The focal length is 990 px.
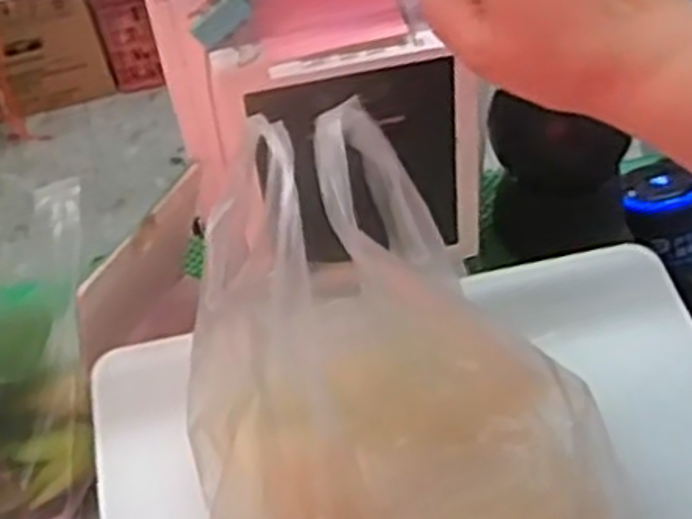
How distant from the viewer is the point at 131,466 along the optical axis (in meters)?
0.555

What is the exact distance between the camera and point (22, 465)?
2.414 ft

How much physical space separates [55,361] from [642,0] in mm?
522

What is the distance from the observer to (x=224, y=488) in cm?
44.3

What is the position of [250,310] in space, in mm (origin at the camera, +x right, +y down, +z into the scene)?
(-43, 23, 442)

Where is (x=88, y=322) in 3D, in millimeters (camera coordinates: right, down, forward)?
(-154, 38, 593)

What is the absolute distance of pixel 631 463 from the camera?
511 millimetres

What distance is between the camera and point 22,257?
0.745 m

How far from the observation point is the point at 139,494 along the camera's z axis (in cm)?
54.6

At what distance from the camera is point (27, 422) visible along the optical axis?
0.735m

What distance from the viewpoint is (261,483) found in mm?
427

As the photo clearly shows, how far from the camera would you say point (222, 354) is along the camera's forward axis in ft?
1.518

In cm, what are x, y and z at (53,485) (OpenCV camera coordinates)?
(-22.2, 17.2, 74.7)
